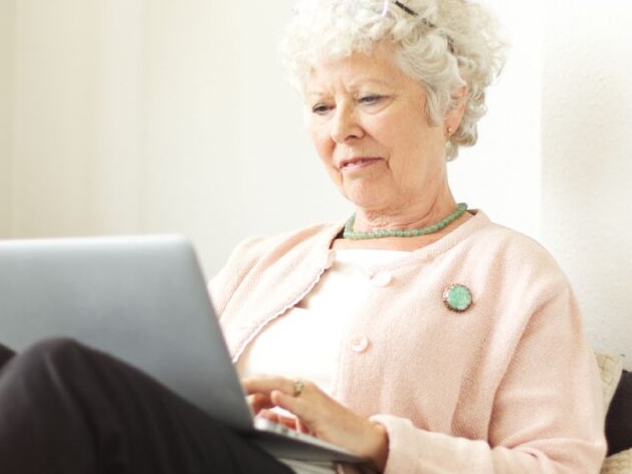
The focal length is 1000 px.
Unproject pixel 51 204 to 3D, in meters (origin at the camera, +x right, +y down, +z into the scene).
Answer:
(-0.73, -0.09, 2.80)

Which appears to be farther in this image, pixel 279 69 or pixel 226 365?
pixel 279 69

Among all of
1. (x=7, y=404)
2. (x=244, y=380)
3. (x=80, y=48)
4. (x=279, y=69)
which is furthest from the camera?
(x=80, y=48)

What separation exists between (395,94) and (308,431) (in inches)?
22.3

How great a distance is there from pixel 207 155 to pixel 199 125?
0.26 feet

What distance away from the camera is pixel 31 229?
2.86 m

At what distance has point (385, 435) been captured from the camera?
3.77ft

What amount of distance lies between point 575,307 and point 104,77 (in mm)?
1666

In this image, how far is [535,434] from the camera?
1.25 m

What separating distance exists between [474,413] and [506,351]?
93 mm

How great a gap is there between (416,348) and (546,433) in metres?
0.21

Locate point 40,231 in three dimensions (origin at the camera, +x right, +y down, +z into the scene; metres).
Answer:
(-0.77, -0.02, 2.83)

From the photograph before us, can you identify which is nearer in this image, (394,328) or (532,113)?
(394,328)

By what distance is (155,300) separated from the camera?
3.19 ft

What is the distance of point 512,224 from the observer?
6.00 ft

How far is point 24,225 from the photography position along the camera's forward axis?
288 centimetres

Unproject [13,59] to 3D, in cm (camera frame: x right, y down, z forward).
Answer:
(-86, -51, 288)

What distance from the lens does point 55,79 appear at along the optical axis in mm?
2776

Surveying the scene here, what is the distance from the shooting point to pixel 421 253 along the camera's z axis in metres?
1.47

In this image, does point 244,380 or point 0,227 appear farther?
point 0,227

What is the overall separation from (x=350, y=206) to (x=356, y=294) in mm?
706

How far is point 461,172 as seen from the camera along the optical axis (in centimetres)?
193

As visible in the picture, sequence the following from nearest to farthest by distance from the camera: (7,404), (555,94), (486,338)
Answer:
(7,404)
(486,338)
(555,94)
